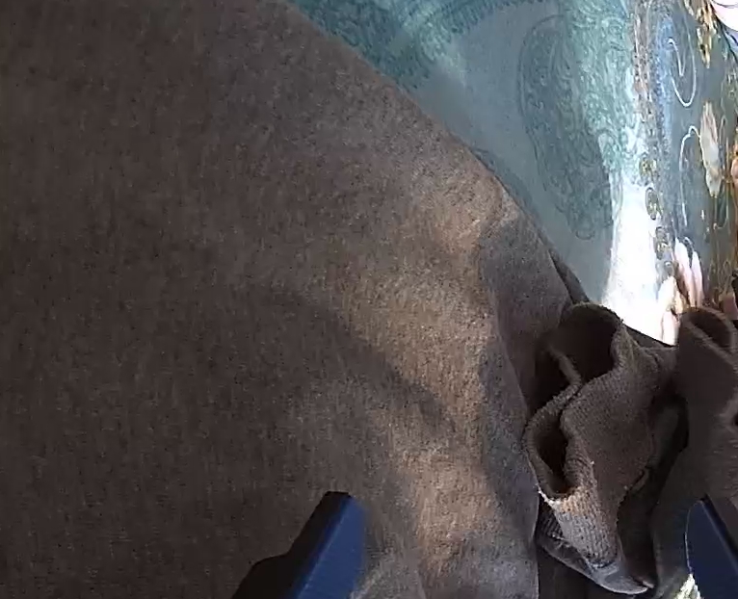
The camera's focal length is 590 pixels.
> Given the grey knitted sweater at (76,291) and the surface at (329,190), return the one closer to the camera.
grey knitted sweater at (76,291)
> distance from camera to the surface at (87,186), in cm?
10.6
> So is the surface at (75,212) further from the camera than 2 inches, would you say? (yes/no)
yes
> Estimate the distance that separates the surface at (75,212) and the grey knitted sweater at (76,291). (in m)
0.015
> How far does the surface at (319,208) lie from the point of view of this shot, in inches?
5.8
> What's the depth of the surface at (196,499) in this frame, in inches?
4.8
